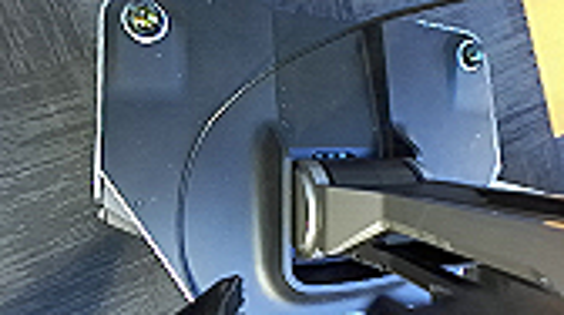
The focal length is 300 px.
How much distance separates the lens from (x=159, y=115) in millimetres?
383

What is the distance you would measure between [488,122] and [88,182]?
76.4 centimetres

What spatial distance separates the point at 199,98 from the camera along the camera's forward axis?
1.316 feet

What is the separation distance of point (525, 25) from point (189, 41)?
42.09 inches

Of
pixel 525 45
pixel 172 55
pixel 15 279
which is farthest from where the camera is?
pixel 525 45

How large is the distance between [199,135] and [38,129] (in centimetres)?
38.2

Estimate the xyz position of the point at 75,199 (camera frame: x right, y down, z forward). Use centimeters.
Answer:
(-39.2, 6.5, 58.1)

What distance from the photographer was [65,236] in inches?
22.69

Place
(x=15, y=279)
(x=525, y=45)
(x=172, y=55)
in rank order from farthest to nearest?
(x=525, y=45) → (x=15, y=279) → (x=172, y=55)

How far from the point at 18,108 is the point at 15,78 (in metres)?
0.055

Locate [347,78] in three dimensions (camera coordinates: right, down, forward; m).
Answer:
(0.113, -0.143, 0.491)

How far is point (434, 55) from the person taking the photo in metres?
0.523

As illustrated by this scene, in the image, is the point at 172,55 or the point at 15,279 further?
the point at 15,279

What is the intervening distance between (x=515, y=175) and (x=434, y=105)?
2.291 ft

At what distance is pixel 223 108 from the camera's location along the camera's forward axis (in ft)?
1.339

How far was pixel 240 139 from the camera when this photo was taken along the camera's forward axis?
0.415 metres

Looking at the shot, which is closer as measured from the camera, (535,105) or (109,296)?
(109,296)

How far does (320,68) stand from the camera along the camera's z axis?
48.4 centimetres

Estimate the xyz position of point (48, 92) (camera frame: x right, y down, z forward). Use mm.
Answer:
(-431, -139, 562)

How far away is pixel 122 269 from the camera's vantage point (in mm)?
606

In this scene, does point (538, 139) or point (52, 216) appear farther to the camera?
point (538, 139)

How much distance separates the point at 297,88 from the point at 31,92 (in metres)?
0.494

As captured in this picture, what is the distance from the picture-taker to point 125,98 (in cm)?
37.1
